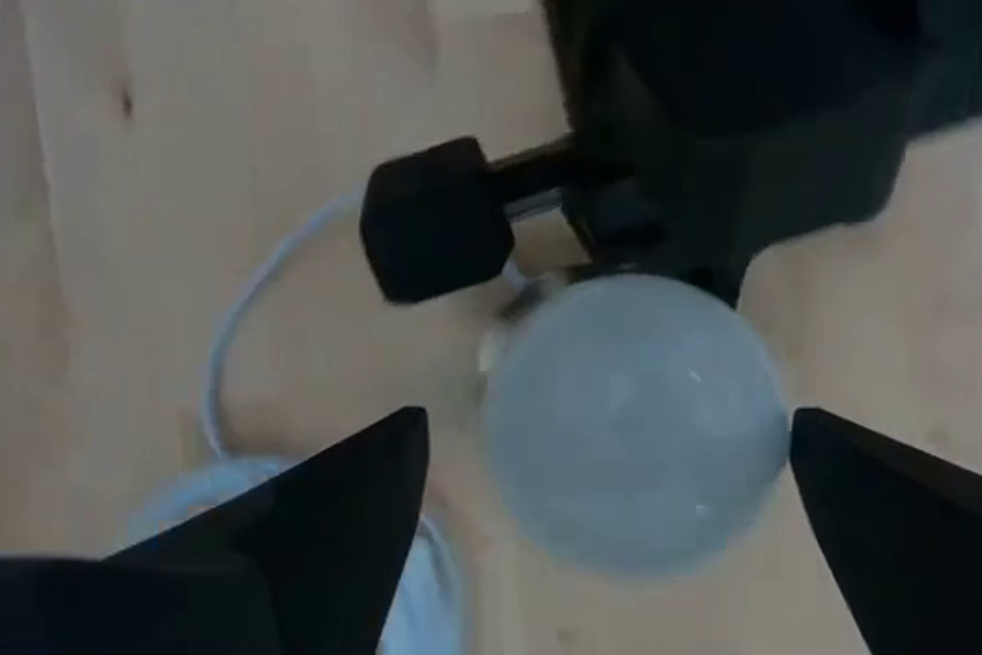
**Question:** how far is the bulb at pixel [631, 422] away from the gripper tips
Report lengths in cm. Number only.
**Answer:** 0.5

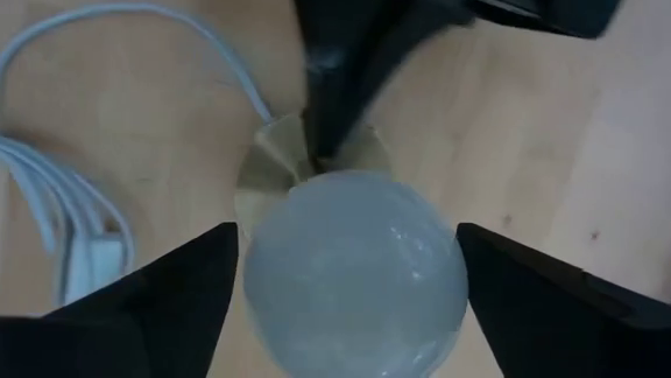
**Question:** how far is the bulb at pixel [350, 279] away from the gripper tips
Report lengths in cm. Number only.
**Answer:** 1.6

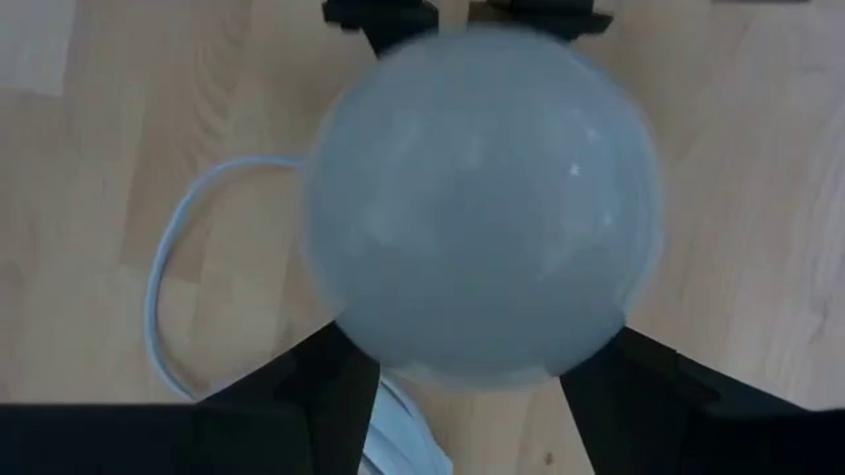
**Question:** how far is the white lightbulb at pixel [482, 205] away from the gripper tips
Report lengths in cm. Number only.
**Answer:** 4.9

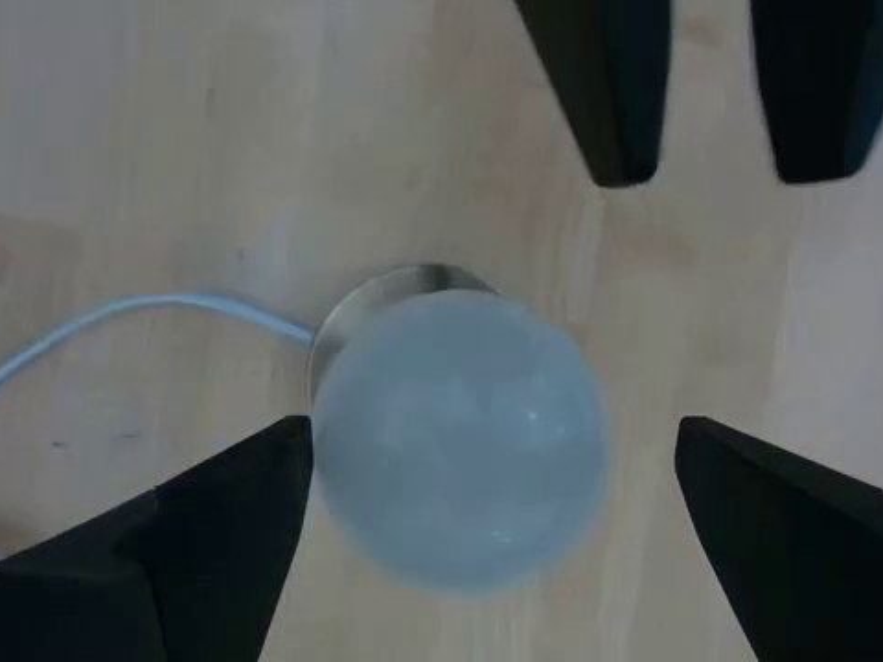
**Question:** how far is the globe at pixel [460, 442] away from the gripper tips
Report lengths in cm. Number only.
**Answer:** 0.7

